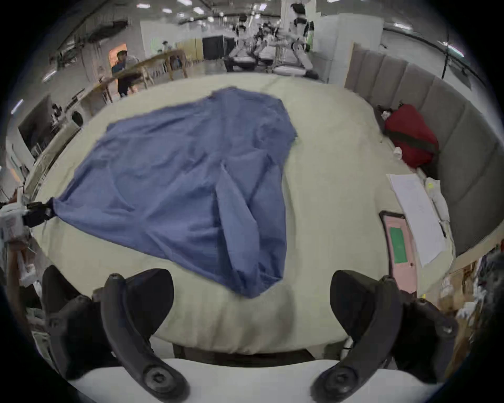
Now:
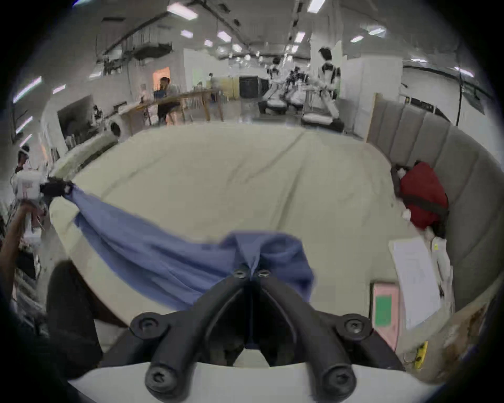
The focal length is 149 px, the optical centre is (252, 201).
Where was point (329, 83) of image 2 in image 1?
[302, 36]
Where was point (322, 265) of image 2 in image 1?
[325, 194]
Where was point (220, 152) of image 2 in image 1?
[188, 101]
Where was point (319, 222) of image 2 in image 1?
[310, 151]
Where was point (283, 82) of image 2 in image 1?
[251, 38]
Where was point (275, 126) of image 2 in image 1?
[245, 74]
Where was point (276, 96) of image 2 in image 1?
[243, 53]
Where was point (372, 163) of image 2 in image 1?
[353, 105]
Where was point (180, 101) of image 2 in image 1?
[141, 72]
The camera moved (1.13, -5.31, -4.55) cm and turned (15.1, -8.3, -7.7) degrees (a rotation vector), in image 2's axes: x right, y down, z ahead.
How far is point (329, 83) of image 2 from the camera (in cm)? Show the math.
Match in image 1: (302, 36)
Lens distortion: too large to triangulate
Depth by eye ~ 149.0 cm
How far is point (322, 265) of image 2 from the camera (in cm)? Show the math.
Match in image 1: (325, 194)
Lens distortion: too large to triangulate
Depth by eye ~ 22.9 cm
